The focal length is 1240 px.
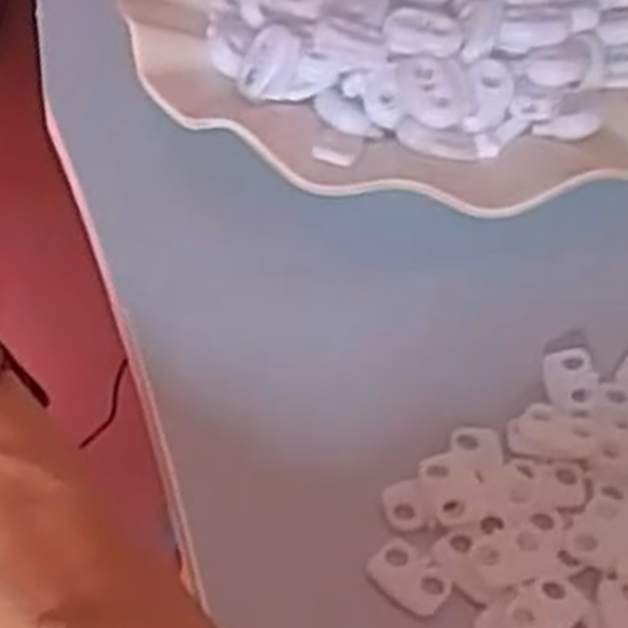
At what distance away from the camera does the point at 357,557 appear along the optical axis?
27.2 centimetres

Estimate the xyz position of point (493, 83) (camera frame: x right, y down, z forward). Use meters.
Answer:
(0.049, -0.063, 0.341)

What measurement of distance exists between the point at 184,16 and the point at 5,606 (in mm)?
198

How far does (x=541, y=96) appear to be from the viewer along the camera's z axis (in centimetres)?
34.0

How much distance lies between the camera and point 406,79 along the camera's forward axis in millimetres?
335

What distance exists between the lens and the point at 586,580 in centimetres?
27.0

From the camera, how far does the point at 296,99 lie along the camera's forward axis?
0.344 metres

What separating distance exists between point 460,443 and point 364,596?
0.046m

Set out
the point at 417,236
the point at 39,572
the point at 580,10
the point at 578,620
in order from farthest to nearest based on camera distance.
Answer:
the point at 580,10
the point at 417,236
the point at 578,620
the point at 39,572

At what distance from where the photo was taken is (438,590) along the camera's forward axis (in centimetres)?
26.8

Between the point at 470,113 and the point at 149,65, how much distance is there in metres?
0.088

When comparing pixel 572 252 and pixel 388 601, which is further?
pixel 572 252

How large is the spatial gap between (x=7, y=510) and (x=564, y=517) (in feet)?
0.405

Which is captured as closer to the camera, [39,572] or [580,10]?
[39,572]

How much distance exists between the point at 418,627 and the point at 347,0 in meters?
0.182

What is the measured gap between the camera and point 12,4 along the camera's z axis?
1463 mm

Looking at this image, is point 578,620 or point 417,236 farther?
point 417,236

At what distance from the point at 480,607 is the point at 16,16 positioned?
1.314 m

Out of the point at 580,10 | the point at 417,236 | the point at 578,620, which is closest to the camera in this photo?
the point at 578,620

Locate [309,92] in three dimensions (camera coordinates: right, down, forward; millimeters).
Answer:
(-2, -61, 343)

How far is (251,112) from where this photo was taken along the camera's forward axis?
331 mm

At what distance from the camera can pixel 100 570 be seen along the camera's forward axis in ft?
0.755

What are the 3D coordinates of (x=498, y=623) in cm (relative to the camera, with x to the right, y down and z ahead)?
(3.9, 6.6, 26.2)
